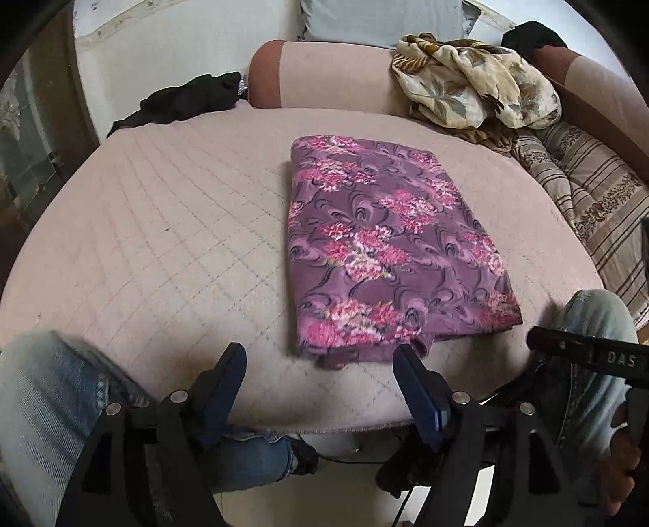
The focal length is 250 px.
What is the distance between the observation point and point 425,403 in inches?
2.88

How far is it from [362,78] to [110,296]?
0.758 metres

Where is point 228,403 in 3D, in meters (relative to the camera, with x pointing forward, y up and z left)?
(0.082, -0.047, 0.035)

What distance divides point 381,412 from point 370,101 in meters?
0.749

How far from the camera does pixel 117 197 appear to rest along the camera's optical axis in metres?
0.312

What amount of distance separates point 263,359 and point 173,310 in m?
0.101

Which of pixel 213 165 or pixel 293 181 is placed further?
pixel 213 165

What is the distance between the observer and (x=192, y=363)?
7.22 inches

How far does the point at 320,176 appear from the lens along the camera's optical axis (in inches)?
10.70

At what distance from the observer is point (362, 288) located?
7.81 inches

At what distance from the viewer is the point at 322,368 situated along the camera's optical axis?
193mm

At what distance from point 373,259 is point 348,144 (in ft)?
0.652

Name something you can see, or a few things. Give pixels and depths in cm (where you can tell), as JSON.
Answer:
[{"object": "padded armrest", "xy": [325, 73], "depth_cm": 52.8}, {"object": "folded purple floral garment", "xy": [385, 251], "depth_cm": 22.1}, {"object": "black cloth", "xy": [187, 99], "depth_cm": 47.1}, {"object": "crumpled cream leaf-print cloth", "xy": [475, 85]}]

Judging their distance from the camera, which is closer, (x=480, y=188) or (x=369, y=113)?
(x=480, y=188)

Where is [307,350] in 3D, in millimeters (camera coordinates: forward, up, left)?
(175, -52, 10)

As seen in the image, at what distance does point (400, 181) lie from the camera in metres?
0.284

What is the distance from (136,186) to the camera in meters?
0.330

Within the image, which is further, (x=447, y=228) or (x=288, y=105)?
(x=288, y=105)
